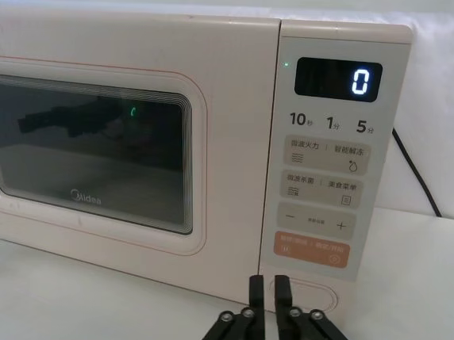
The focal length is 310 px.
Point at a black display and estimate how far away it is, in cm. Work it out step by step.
Location: (321, 77)
Edge pixels: (296, 75), (379, 83)
Size in the image = sqrt((379 - 296)^2 + (83 - 75)^2) = 83 px
Real size ≈ 5.2 cm
Depth = focal length * real size / size in the image = 310 * 5.2 / 83 = 19.4 cm
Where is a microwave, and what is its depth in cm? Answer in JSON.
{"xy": [196, 152], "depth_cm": 25.0}
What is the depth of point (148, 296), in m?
0.313
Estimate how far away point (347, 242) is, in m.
0.239
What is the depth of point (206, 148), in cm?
24.4
